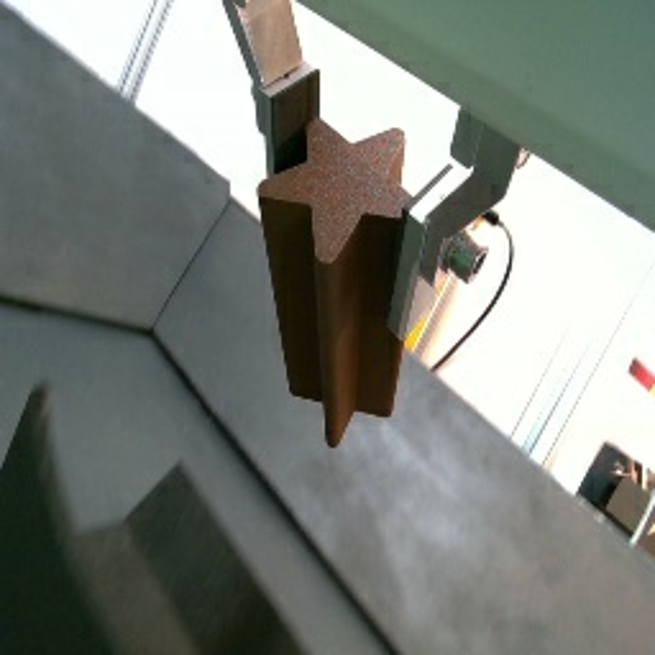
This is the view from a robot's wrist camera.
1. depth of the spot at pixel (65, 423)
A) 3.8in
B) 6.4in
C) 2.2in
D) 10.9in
D) 10.9in
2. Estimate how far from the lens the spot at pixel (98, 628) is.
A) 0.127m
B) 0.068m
A) 0.127m
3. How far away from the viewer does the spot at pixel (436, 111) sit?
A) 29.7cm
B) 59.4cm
B) 59.4cm
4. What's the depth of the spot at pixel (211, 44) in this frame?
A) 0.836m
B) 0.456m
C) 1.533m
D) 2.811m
A) 0.836m
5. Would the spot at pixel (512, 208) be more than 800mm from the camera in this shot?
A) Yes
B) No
B) No
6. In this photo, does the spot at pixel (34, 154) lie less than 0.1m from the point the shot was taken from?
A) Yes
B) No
B) No
